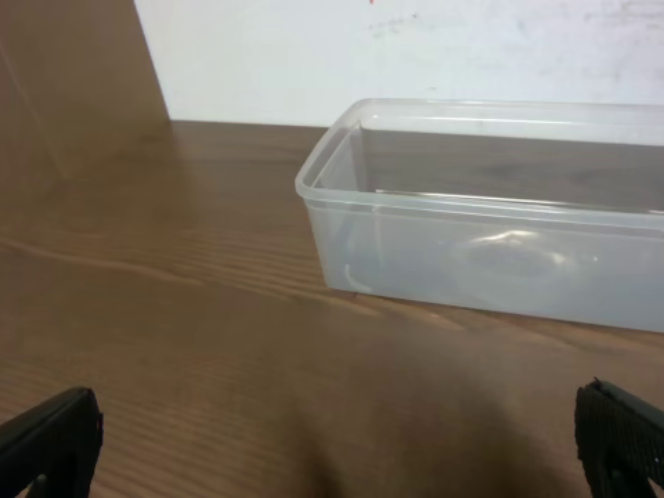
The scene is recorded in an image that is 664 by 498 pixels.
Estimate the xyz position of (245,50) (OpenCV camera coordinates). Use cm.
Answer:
(-11.9, -27.4, 62.4)

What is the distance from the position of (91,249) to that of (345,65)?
0.376 metres

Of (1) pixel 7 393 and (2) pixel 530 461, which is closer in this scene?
(2) pixel 530 461

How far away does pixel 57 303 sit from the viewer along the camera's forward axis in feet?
1.285

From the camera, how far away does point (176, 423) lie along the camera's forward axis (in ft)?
0.927

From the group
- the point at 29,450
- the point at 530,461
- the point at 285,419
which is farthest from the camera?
the point at 285,419

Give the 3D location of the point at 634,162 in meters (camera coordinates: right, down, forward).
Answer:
(0.257, -0.074, 0.368)

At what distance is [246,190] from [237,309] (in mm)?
199

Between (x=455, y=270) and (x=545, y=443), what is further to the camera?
(x=455, y=270)

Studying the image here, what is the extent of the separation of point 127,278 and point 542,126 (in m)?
0.388

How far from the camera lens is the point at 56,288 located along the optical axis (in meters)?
0.408

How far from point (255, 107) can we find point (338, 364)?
0.480 metres

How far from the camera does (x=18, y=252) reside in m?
0.464

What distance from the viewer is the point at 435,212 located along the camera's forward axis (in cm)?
28.2

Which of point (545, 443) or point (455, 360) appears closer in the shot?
point (545, 443)

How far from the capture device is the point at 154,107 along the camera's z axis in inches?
27.78

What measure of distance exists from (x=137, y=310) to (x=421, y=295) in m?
0.229

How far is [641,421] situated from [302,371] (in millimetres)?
250

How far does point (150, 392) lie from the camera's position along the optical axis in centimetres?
30.5

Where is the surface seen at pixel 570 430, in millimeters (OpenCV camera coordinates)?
(137, 104, 249)

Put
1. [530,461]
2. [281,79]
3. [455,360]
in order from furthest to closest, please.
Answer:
[281,79] > [455,360] > [530,461]

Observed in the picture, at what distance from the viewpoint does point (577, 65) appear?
49.8 cm

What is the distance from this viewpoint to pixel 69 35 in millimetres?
568
